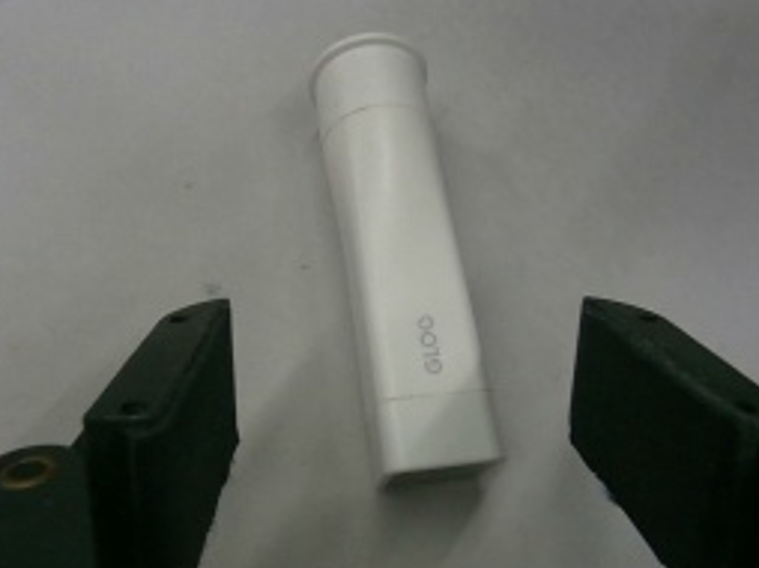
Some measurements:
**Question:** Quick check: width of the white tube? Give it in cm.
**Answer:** 2.0 centimeters.

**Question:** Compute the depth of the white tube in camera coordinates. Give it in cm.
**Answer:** 11.6 centimeters.

